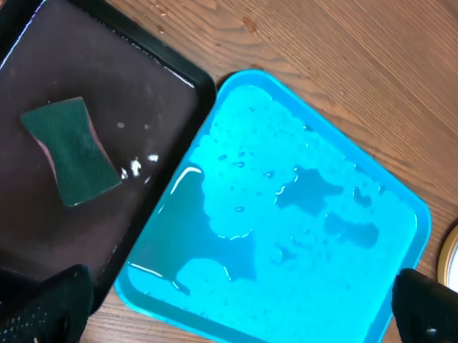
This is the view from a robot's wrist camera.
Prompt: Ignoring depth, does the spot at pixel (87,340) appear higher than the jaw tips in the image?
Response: no

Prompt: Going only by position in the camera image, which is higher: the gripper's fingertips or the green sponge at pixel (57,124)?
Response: the green sponge at pixel (57,124)

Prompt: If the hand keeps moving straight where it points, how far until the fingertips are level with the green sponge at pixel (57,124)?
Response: about 190 mm

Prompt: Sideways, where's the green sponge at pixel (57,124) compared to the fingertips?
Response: left 161 mm

